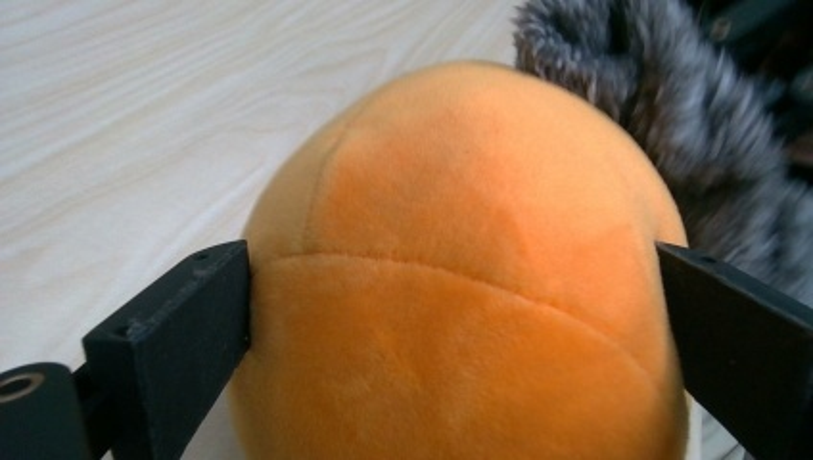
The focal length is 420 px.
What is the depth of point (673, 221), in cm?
9.2
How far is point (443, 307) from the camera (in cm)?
7.2
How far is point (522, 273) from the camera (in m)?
0.07
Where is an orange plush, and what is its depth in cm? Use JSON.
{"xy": [461, 340], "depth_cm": 7.0}
